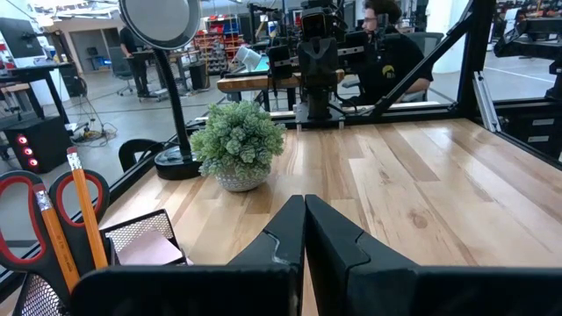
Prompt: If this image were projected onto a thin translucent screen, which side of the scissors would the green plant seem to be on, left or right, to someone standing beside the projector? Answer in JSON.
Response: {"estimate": "right"}

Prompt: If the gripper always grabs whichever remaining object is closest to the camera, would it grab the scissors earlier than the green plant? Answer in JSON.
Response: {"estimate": "yes"}

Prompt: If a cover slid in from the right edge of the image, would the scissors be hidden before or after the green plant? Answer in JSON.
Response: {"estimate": "after"}

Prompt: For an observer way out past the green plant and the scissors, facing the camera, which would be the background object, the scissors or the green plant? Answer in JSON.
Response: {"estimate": "the scissors"}

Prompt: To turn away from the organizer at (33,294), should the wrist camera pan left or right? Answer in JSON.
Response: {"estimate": "right"}

